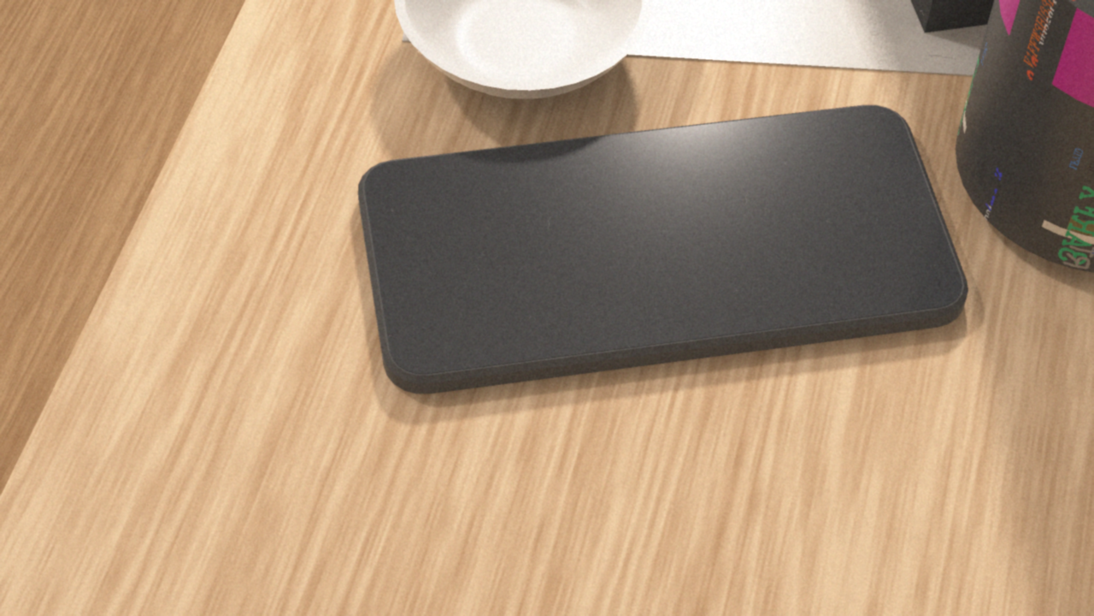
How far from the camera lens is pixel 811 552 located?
0.504m

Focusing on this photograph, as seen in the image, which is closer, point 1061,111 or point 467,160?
point 1061,111

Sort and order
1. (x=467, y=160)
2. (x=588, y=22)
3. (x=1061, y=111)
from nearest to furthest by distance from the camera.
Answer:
(x=1061, y=111)
(x=467, y=160)
(x=588, y=22)

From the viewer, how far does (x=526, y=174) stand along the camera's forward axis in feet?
1.853

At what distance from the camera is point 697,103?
593 millimetres

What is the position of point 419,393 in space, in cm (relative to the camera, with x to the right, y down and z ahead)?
(-3.4, 2.3, 52.8)

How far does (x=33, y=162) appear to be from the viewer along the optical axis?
152.7cm

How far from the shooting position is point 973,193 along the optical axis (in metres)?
0.563

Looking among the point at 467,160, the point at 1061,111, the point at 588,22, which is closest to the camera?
the point at 1061,111

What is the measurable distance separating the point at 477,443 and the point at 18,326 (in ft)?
3.227

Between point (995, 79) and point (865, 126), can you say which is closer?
point (995, 79)

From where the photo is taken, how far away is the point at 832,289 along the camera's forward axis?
0.543 metres

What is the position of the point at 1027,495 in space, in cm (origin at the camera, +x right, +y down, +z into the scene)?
(12.3, 4.8, 51.5)

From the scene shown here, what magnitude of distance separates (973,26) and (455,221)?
17.7 cm

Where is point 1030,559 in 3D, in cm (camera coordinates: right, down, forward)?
(12.1, 6.3, 50.4)

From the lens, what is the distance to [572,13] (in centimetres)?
60.7

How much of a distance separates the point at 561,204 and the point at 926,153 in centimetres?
11.0

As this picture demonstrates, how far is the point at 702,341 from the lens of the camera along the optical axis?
0.533 metres

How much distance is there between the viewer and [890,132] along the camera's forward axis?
577 millimetres

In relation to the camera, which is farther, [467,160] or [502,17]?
[502,17]

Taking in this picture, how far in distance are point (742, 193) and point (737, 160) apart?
0.040 feet

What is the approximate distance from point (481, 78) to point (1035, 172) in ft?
0.507

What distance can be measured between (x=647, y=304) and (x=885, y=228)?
72 millimetres
